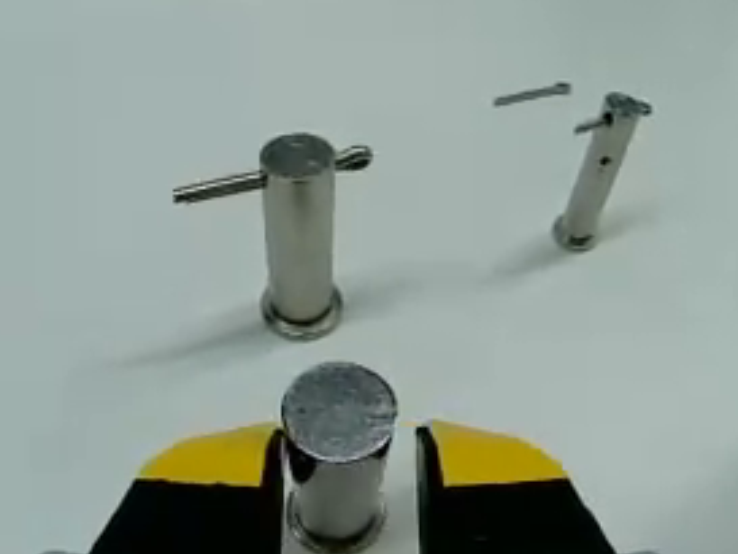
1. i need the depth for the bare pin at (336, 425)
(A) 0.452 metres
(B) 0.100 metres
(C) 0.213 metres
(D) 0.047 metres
B
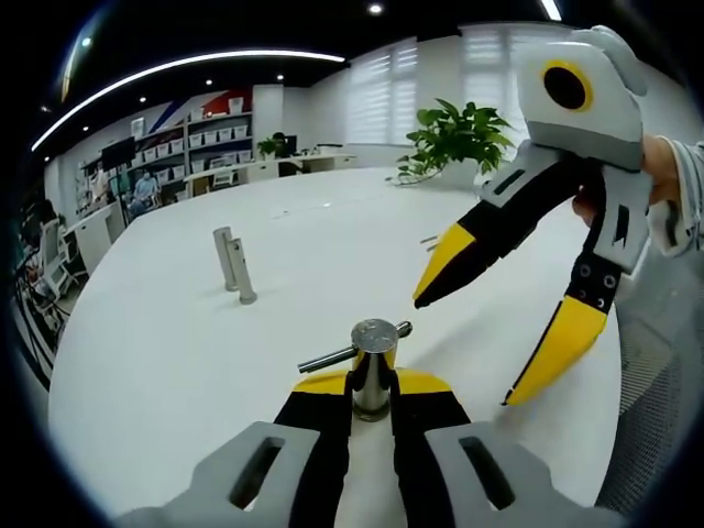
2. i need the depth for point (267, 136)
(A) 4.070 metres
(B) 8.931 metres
A
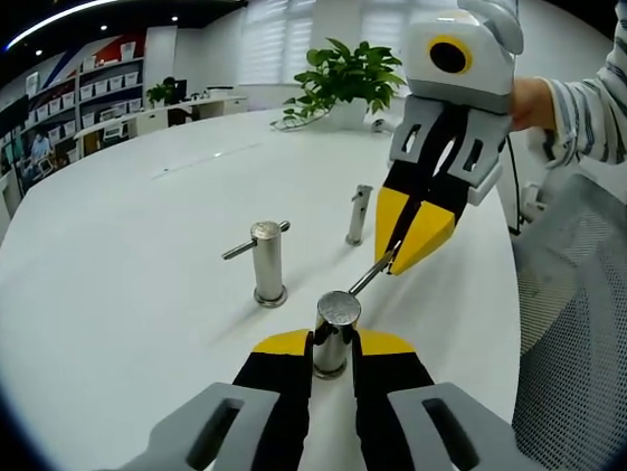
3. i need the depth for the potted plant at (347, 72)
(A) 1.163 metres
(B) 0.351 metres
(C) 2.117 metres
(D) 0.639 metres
D
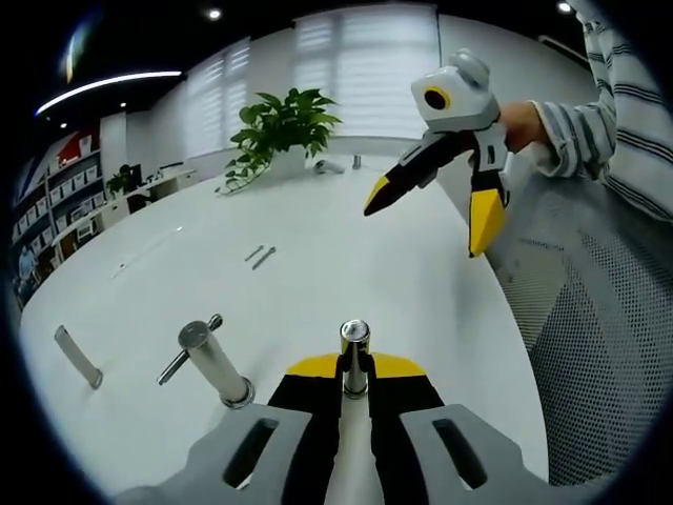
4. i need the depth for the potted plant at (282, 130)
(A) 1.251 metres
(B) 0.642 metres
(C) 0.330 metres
B
